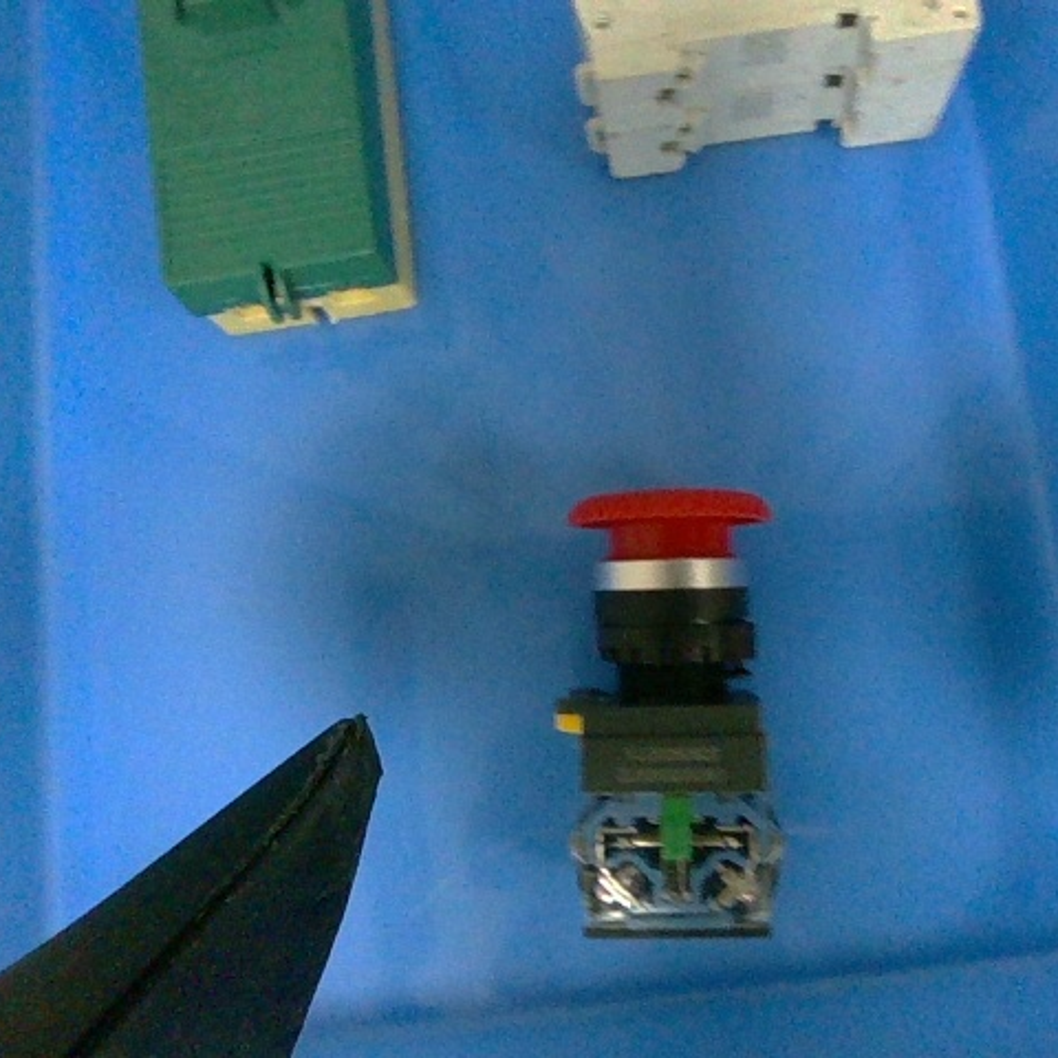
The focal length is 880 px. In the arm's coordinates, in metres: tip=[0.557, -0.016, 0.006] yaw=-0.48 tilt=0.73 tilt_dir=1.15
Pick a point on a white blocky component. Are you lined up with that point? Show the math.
White blocky component: pixel (770, 78)
Going straight down, the gripper lands at: (701, 726)
Gap right in the picture ≈ 0.014 m
Gap up in the picture ≈ 0.127 m
Picture right, in the arm's axes = (cos(yaw), sin(yaw)) = (cos(-0.48), sin(-0.48)) = (0.887, -0.462)
Picture up, in the arm's axes = (-sin(yaw), cos(yaw)) = (0.462, 0.887)
Move = gap right · picture right + gap up · picture up = 0.014 · (0.887, -0.462) + 0.127 · (0.462, 0.887) = (0.071, 0.106) m
New position = tip + move = (0.557, -0.016) + (0.071, 0.106) = (0.628, 0.090) m
Distance to move = √(0.071² + 0.106²) = 0.128 m
Lined up (within 0.02 m)? 0.128 ≥ 0.02, so no
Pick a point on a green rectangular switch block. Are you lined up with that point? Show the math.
Green rectangular switch block: pixel (278, 157)
Going straight down, the gripper lands at: (701, 726)
Gap right in the picture ≈ -0.082 m
Gap up in the picture ≈ 0.106 m
Picture right, in the arm's axes = (cos(yaw), sin(yaw)) = (cos(-0.48), sin(-0.48)) = (0.887, -0.462)
Picture up, in the arm's axes = (-sin(yaw), cos(yaw)) = (0.462, 0.887)
Move = gap right · picture right + gap up · picture up = -0.082 · (0.887, -0.462) + 0.106 · (0.462, 0.887) = (-0.024, 0.132) m
New position = tip + move = (0.557, -0.016) + (-0.024, 0.132) = (0.533, 0.116) m
Distance to move = √((-0.024)² + 0.132²) = 0.134 m
Lined up (within 0.02 m)? 0.134 ≥ 0.02, so no
